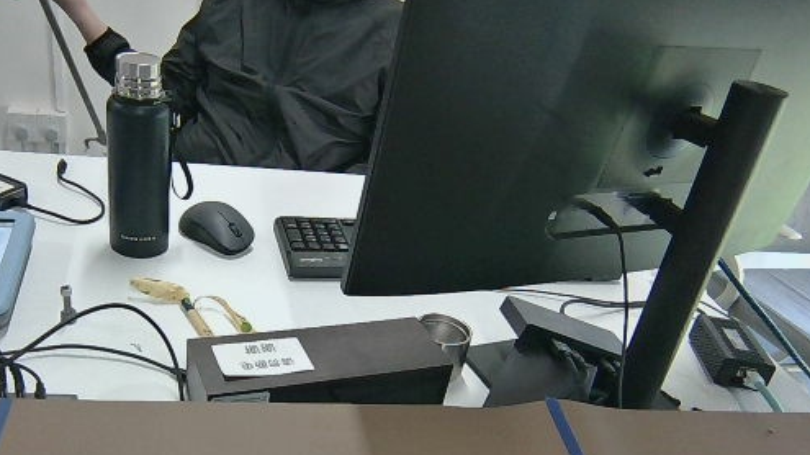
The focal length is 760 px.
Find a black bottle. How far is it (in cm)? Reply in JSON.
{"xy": [136, 108], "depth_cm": 81.0}
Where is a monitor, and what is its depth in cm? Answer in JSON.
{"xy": [550, 63], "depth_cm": 54.6}
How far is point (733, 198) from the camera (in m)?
0.584
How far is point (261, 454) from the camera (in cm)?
50.4
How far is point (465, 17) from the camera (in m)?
0.501
